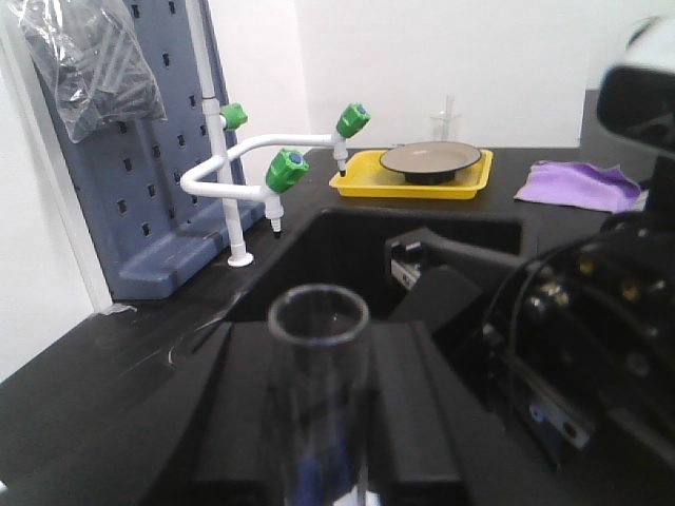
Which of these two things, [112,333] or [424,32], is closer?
[112,333]

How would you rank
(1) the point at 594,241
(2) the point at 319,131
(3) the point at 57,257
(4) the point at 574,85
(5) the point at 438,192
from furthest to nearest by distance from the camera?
(2) the point at 319,131 > (4) the point at 574,85 > (5) the point at 438,192 > (3) the point at 57,257 > (1) the point at 594,241

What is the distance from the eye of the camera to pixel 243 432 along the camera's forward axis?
0.271 ft

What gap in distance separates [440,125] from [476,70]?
0.550 ft

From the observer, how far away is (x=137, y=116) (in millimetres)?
755

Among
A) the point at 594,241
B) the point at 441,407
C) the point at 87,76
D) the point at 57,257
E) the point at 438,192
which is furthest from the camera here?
the point at 438,192

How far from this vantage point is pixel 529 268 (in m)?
0.19

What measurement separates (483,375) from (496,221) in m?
0.80

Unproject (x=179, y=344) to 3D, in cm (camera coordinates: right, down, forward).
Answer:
(-19.6, 15.6, 70.9)

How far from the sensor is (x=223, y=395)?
92 millimetres

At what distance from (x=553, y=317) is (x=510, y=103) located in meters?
1.26

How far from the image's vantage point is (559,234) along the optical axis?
2.858 ft

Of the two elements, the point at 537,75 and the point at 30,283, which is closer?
the point at 30,283

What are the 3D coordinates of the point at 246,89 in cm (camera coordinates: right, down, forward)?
(-17.5, -32.2, 118.3)

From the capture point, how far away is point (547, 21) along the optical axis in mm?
1217

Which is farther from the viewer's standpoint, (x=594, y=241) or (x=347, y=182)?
(x=347, y=182)

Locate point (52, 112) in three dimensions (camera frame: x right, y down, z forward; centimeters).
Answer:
(-35.8, -15.6, 68.9)

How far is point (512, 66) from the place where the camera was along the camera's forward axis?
1.28 meters

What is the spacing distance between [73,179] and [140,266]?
0.545 ft

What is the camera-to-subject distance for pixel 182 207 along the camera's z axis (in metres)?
0.95

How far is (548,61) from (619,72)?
1231mm

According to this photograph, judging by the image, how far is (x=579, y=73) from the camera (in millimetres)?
1243

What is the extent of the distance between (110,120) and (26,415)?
379mm
